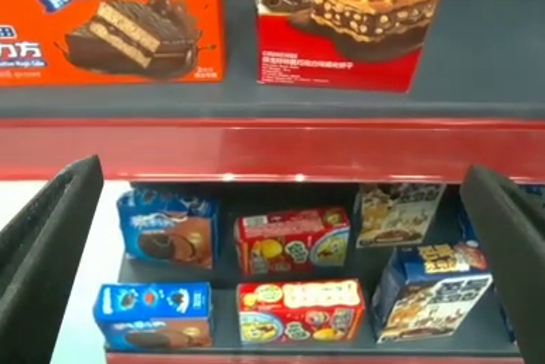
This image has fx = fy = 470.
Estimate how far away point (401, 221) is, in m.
0.660
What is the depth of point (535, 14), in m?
0.350
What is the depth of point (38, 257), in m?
0.091
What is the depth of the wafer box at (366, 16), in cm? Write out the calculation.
True span ≈ 9.5 cm
Edge pixels: (259, 16), (432, 16)
Span in the image = 432 − 259 = 173 px
Distance = focal length × true span / span in the image = 470 × 9.5 / 173 = 25.8 cm
